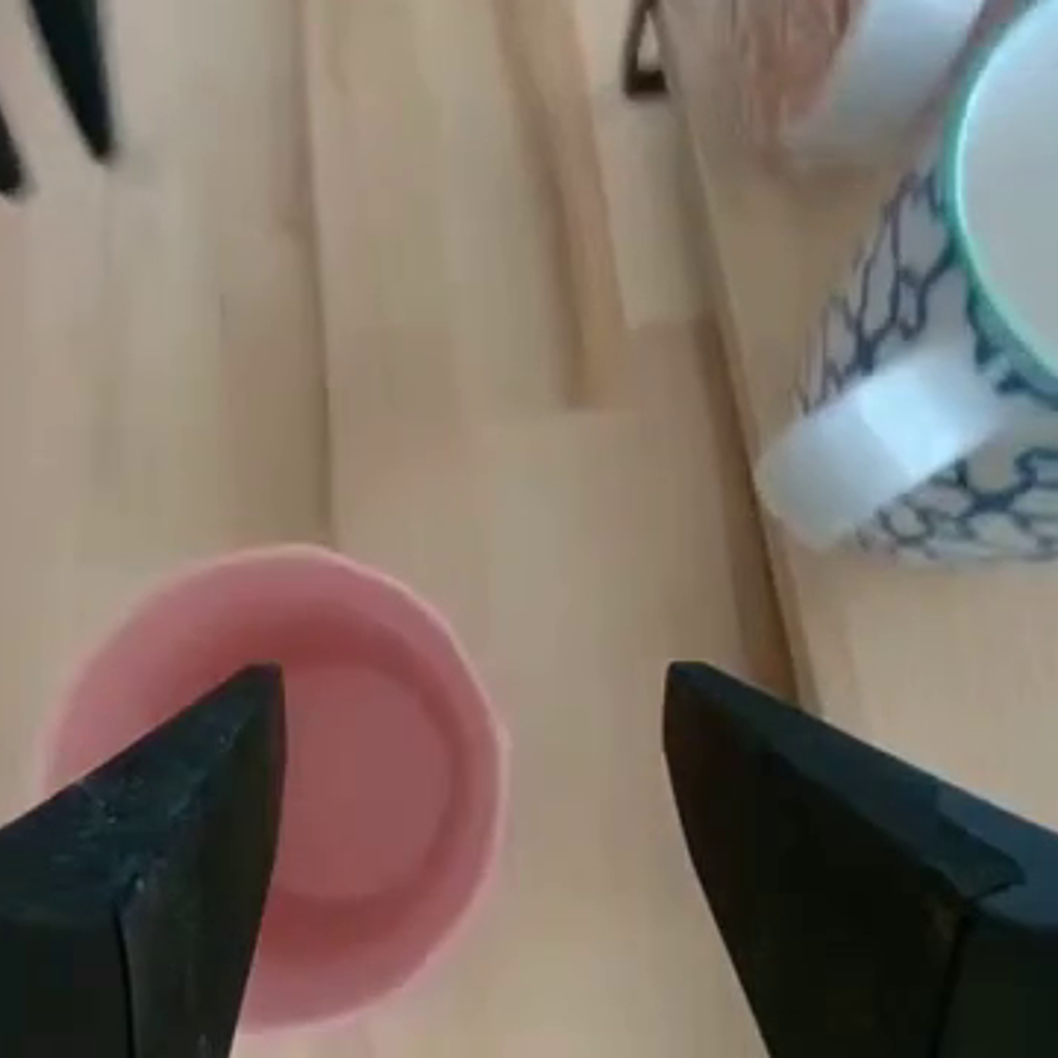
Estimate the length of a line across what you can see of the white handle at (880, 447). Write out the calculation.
True span ≈ 1.8 cm
Endpoints: (843, 393), (909, 490)
Span in pixels = sqrt((909 - 843)^2 + (490 - 393)^2) = 117 px
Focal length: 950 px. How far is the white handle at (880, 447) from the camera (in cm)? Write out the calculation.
Depth = focal length * true span / span in pixels = 950 * 1.8 / 117 = 14.6 cm
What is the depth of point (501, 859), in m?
0.250
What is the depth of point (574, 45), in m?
0.310
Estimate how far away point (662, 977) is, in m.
0.240
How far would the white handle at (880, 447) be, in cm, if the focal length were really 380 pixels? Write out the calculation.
Depth = focal length * true span / span in pixels = 380 * 1.8 / 117 = 5.8 cm
